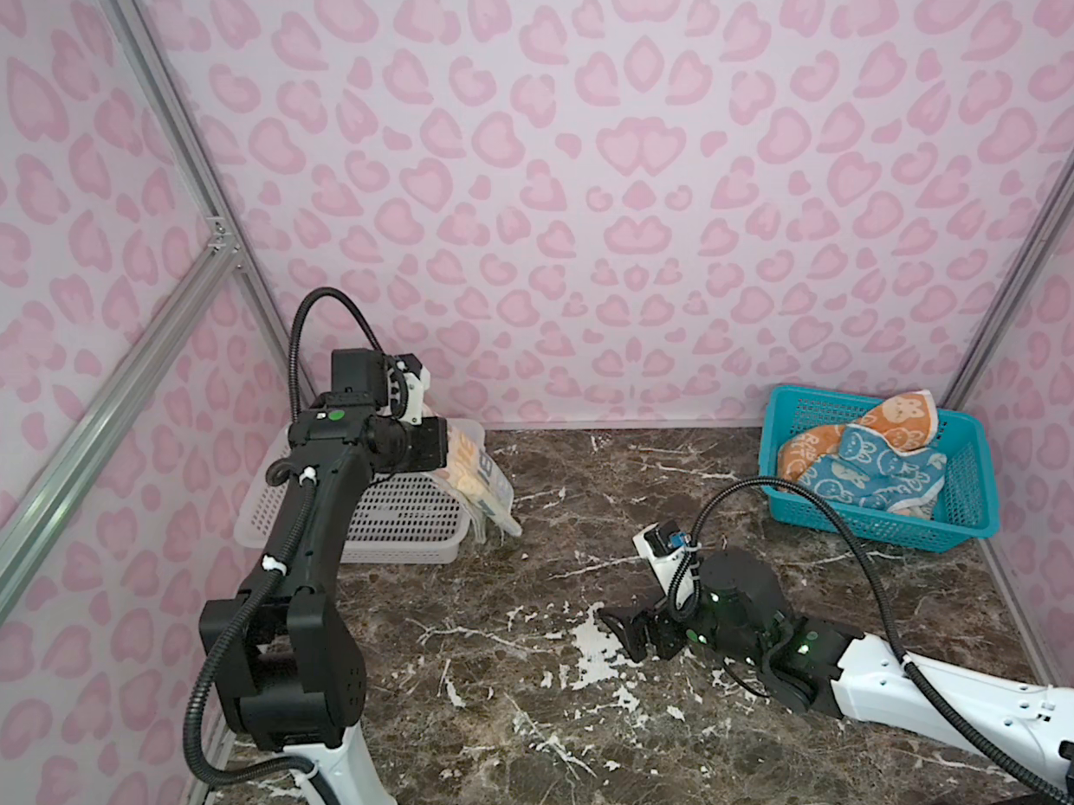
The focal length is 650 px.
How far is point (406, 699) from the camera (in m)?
0.90
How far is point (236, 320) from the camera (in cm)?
99.8
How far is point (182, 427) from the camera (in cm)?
87.8
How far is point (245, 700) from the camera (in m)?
0.50
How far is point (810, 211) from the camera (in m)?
0.95
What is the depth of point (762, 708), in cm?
88.6
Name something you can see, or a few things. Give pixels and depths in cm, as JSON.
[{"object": "orange patterned towel", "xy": [903, 421], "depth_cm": 109.1}]
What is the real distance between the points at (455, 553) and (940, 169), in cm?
90.8
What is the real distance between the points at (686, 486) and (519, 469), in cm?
30.1
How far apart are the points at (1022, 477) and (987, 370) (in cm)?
20.3
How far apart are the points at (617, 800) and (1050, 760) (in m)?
0.51
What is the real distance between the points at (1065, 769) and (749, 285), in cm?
79.8
